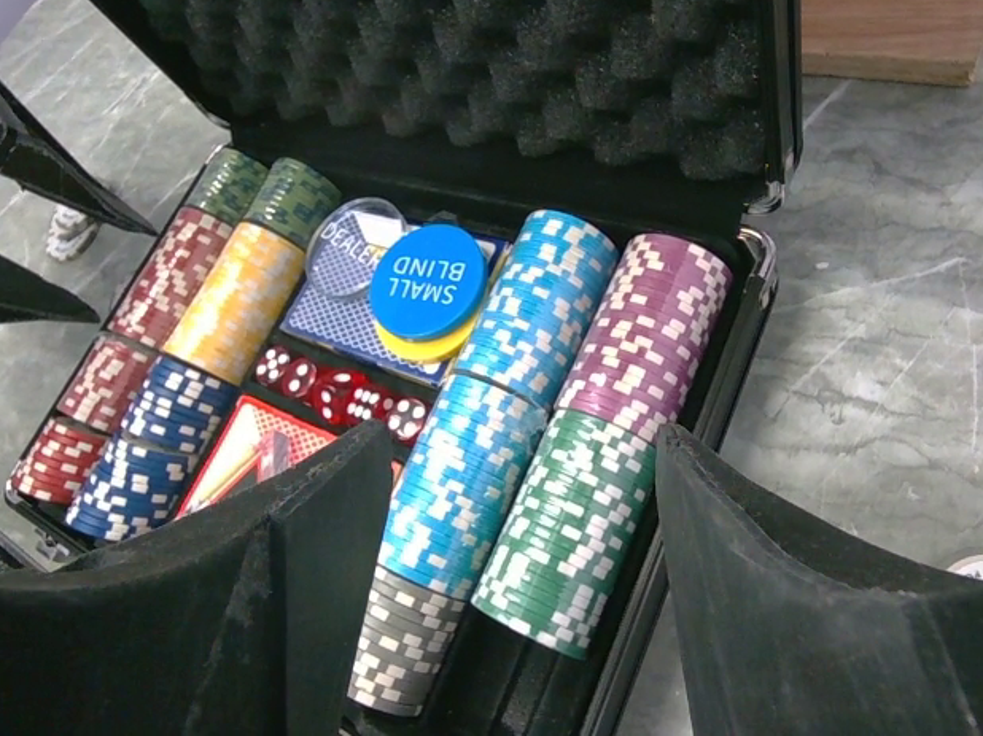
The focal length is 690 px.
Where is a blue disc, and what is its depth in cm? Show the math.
Location: (428, 282)
Edge pixels: (373, 311), (482, 256)
Span in pixels = √((482 - 373)² + (311 - 256)²) = 122 px
Physical span ≈ 4.9 cm
Distance from the camera = focal length × physical span / span in pixels = 690 × 4.9 / 122 = 27.7 cm
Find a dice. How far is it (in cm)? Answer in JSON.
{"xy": [406, 418], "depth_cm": 26.4}
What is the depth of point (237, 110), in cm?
35.1
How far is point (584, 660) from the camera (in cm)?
21.0
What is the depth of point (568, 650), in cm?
20.0
